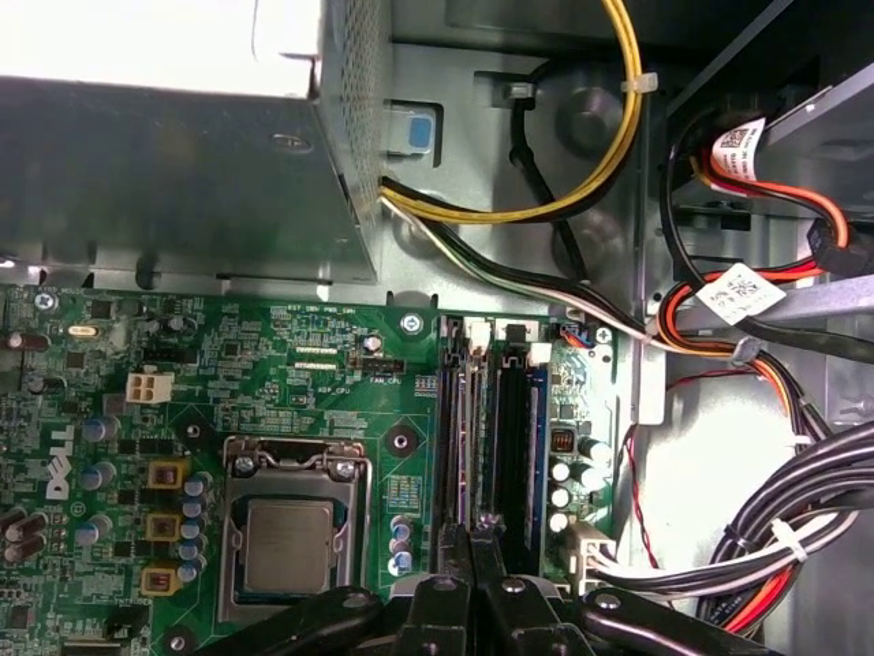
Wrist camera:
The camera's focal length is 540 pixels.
> From the camera's own point of view, is the square processor socket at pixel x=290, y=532 toward its right or left?
left
> To slide the square processor socket away from the centre of the photo, which side of it should I push, right or left?
right
